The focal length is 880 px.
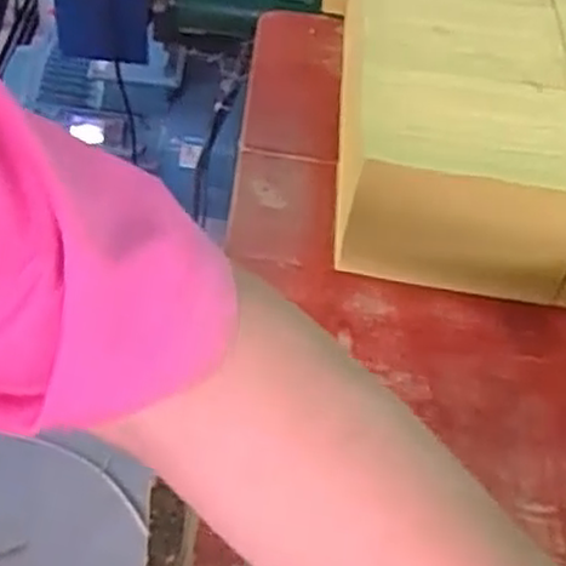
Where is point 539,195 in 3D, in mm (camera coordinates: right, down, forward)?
(165, -58, 591)

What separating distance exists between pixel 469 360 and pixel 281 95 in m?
0.310

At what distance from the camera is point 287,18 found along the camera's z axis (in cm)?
86.5

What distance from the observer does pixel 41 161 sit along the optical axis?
25.1 centimetres

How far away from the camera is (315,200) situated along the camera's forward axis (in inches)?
29.99

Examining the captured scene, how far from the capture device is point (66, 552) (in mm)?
1384

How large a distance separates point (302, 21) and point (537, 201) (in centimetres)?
37.0

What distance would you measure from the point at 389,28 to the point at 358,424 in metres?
0.459

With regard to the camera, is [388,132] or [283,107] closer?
[388,132]

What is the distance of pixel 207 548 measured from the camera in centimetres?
51.0

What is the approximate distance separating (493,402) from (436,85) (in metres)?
0.233

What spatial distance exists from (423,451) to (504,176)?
0.322 metres

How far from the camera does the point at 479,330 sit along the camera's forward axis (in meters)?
0.651

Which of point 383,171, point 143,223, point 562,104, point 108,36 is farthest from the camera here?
point 108,36

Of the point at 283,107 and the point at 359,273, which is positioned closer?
the point at 359,273

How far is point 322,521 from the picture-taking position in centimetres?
30.9

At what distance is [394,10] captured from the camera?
0.713 meters

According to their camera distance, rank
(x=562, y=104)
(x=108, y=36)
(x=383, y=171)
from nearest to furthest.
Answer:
1. (x=383, y=171)
2. (x=562, y=104)
3. (x=108, y=36)

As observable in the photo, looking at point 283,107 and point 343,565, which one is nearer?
point 343,565

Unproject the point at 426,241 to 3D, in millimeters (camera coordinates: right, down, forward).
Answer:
(97, -29, 619)

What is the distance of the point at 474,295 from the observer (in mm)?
670

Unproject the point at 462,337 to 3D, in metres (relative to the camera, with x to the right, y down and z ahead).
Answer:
(0.125, 0.037, 0.642)

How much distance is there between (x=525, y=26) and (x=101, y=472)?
100.2 centimetres
